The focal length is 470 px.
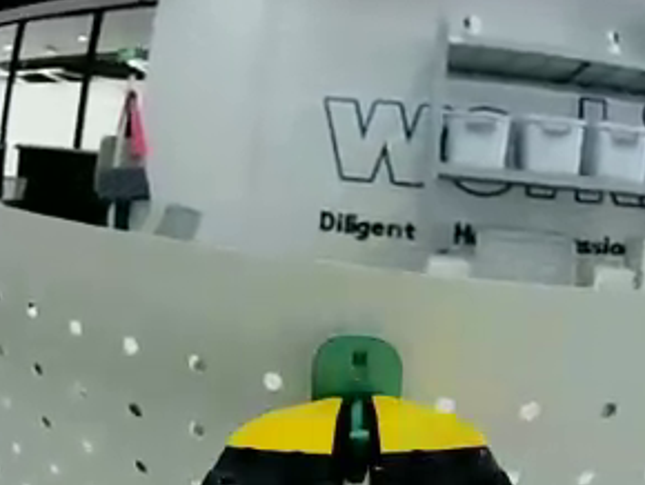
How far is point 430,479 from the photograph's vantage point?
7.7 cm

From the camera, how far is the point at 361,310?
5.14 inches

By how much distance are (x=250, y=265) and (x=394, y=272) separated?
0.04 m

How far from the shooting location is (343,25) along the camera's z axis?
2.43 meters

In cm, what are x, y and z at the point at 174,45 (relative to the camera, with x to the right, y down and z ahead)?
(-86.5, -109.7, 242.4)

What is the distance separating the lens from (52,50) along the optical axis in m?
3.44

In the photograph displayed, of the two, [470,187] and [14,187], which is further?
[14,187]

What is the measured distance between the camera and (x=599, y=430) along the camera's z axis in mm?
120

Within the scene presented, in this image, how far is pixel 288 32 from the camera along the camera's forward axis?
249.3 cm

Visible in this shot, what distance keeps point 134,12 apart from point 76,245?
3.86 metres

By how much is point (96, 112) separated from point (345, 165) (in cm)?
221.9

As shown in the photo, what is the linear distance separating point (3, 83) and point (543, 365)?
494.3 centimetres

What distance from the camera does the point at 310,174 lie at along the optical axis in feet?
8.36

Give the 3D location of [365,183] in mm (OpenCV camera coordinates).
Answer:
(232, -315, 2503)

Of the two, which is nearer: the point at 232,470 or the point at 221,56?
the point at 232,470

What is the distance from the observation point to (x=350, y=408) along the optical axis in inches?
4.60

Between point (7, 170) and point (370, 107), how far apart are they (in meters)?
3.32

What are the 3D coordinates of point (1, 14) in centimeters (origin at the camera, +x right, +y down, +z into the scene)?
(-343.9, -221.3, 363.6)

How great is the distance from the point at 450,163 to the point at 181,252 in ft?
6.12

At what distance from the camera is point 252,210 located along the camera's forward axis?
2.61 m

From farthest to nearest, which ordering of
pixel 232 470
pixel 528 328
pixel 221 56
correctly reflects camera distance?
pixel 221 56 → pixel 528 328 → pixel 232 470

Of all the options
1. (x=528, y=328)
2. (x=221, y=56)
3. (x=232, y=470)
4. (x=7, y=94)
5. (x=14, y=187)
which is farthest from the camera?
(x=7, y=94)
